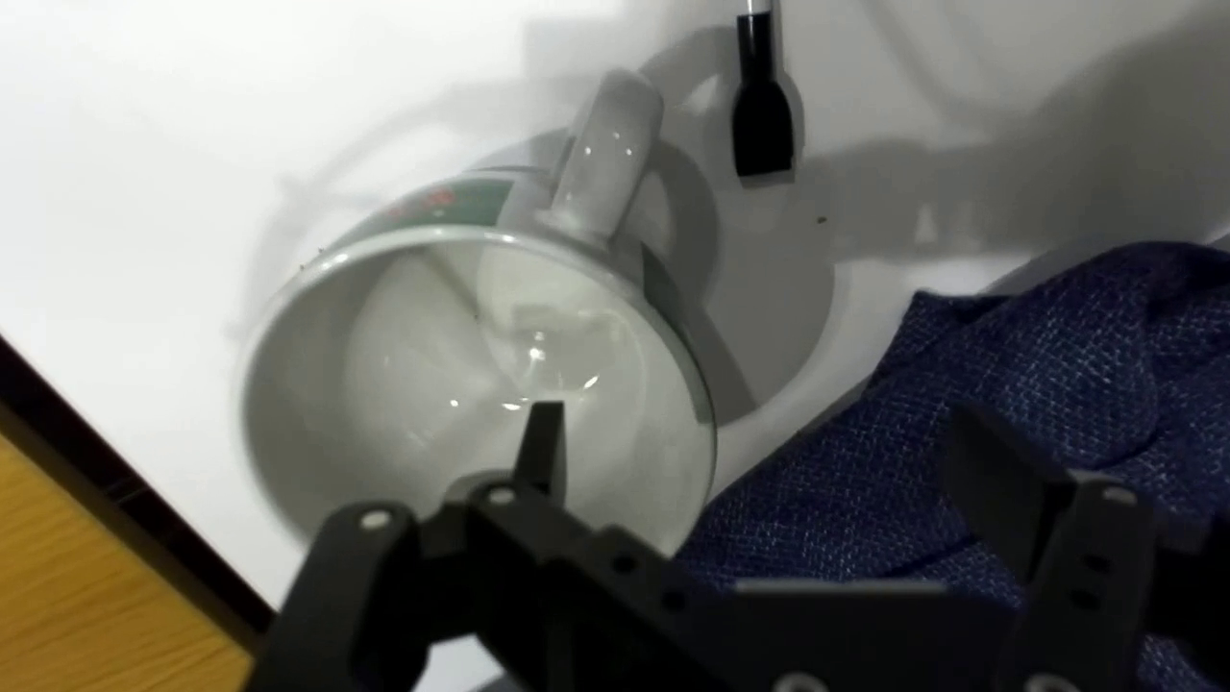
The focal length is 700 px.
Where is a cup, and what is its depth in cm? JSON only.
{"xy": [472, 310], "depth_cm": 22.0}
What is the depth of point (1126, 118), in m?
0.22
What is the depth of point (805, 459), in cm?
26.1
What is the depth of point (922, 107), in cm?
21.7
